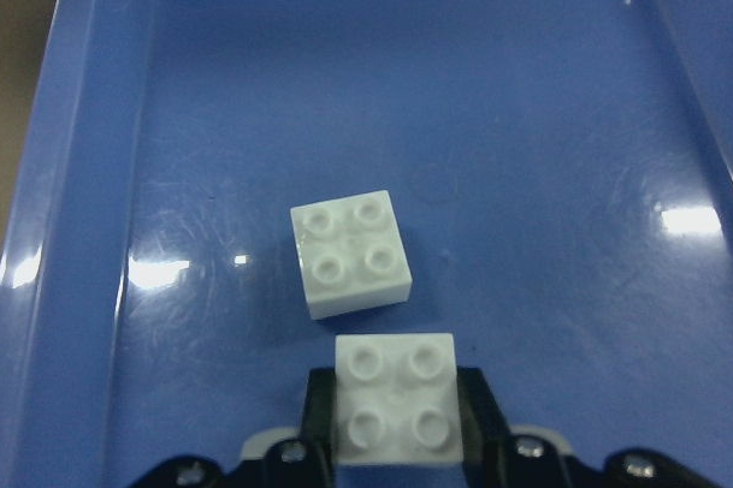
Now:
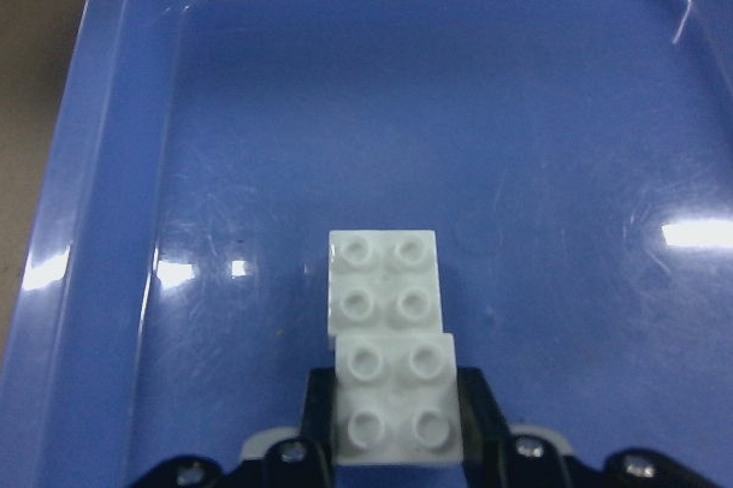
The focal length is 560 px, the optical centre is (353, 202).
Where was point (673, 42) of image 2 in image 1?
[626, 3]
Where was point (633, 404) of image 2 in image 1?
[579, 333]
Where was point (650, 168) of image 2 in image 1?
[599, 119]
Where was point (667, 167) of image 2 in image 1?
[616, 118]
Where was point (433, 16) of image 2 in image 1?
out of view
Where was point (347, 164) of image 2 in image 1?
[312, 125]
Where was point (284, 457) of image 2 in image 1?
on the gripper
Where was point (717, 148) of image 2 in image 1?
[665, 98]
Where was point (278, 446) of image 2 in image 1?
on the gripper
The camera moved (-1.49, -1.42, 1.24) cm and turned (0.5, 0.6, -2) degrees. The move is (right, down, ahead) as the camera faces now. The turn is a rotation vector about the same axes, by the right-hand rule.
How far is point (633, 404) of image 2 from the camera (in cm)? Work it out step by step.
Same point in image 1: (579, 333)
Lens distortion: small
With the camera's turn undone = (579, 333) rotated by (-0.5, -0.6, 2) degrees = (568, 345)
Shift in x = 568 - 633 = -65 px
Pixels from centre = 568 - 353 = 215 px
Depth = (focal length · move right - pixels from centre · move ahead) / shift = (560 · (-1.49) - 215 · 1.24) / (-65) = (-834.4 - 266.6) / (-65) = -1101 / (-65) = 16.9 cm
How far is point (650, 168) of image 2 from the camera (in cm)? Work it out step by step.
Same point in image 1: (599, 119)
Lens distortion: small
With the camera's turn undone = (599, 119) rotated by (-0.5, -0.6, 2) degrees = (594, 133)
Shift in x = 594 - 650 = -56 px
Pixels from centre = 594 - 353 = 241 px
Depth = (focal length · move right - pixels from centre · move ahead) / shift = (560 · (-1.49) - 241 · 1.24) / (-56) = (-834.4 - 298.84) / (-56) = -1133.24 / (-56) = 20.2 cm
